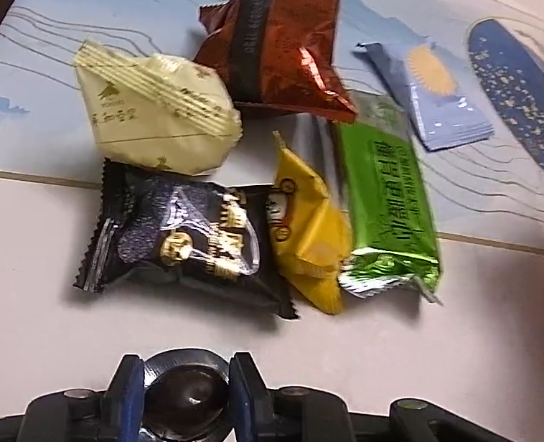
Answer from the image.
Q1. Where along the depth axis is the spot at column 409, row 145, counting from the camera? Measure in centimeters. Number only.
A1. 26.1

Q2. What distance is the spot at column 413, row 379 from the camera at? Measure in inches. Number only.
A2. 8.3

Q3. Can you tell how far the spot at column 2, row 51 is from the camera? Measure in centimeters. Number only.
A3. 25.4

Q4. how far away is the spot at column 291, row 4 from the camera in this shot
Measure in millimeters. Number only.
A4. 248

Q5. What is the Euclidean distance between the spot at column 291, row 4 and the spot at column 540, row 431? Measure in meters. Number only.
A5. 0.233

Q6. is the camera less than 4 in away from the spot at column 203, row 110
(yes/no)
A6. no

